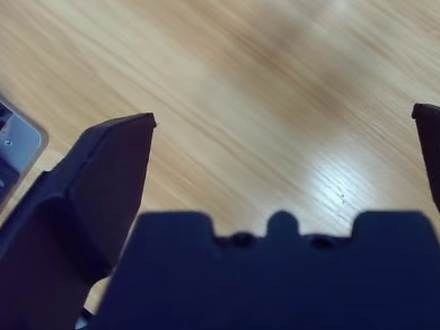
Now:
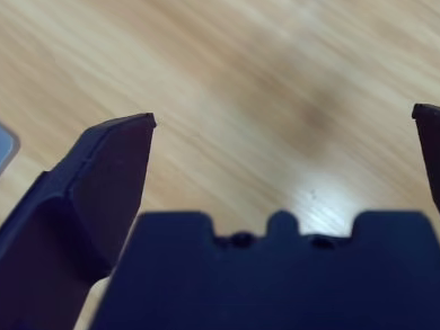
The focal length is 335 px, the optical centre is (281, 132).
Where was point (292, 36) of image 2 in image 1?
[326, 30]
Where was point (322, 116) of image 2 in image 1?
[354, 118]
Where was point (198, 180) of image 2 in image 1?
[224, 181]
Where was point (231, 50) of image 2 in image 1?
[260, 44]
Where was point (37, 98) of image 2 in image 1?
[62, 92]
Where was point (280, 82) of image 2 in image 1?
[311, 81]
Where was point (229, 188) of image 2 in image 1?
[256, 190]
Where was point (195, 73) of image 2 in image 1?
[222, 69]
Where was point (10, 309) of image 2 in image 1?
on the gripper
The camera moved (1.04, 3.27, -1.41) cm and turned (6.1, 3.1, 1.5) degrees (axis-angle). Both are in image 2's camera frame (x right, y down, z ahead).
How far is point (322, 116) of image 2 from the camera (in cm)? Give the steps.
Same point in image 1: (354, 118)
Lens distortion: small
With the camera's turn undone = (354, 118) rotated by (-6.1, -3.1, -1.5) degrees = (335, 152)
Disparity in y = 152 - 116 = 36 px
Pixels from centre = 152 - 132 = 20 px
Depth = (focal length · move down - pixels from centre · move ahead) / disparity = (335 · 3.27 - 20 · (-1.41)) / 36 = (1095.45 - (-28.2)) / 36 = 1123.65 / 36 = 31.2 cm
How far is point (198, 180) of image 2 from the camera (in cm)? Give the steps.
Same point in image 1: (224, 181)
Lens distortion: small
With the camera's turn undone = (224, 181) rotated by (-6.1, -3.1, -1.5) degrees = (205, 221)
Disparity in y = 221 - 180 = 41 px
Pixels from centre = 221 - 132 = 89 px
Depth = (focal length · move down - pixels from centre · move ahead) / disparity = (335 · 3.27 - 89 · (-1.41)) / 41 = (1095.45 - (-125.49)) / 41 = 1220.94 / 41 = 29.8 cm
